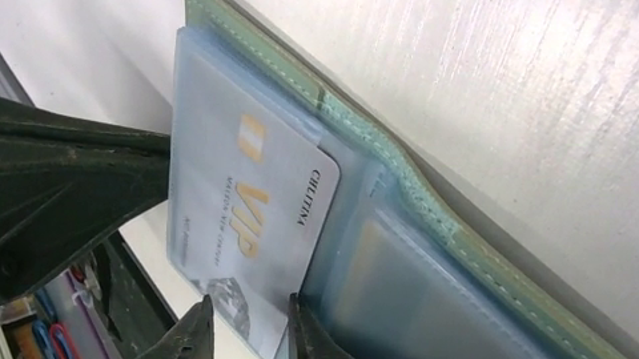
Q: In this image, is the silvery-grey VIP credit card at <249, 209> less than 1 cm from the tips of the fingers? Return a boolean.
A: False
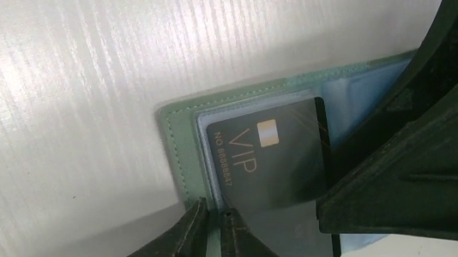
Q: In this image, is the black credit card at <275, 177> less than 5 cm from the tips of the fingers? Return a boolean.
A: True
